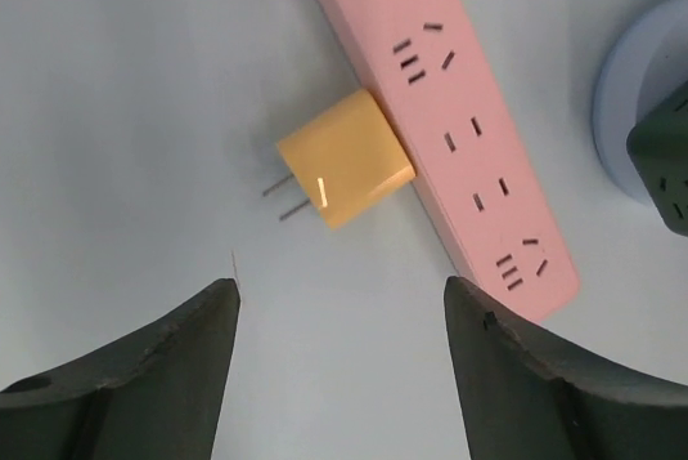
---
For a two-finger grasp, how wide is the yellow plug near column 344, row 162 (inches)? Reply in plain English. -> I'd estimate 1.6 inches.
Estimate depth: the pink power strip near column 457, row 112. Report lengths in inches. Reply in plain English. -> Close to 7.8 inches.
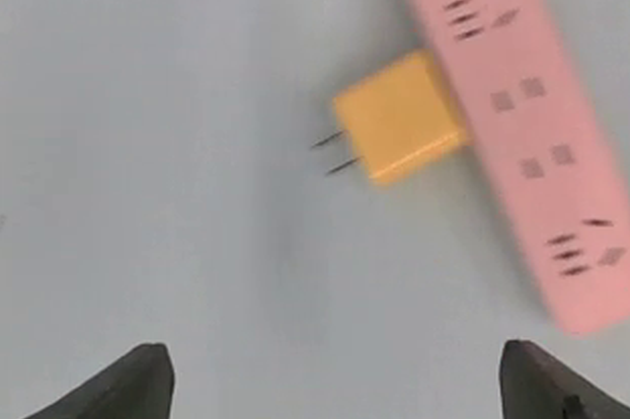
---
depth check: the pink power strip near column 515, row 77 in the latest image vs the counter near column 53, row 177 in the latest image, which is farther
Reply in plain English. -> Probably the counter.
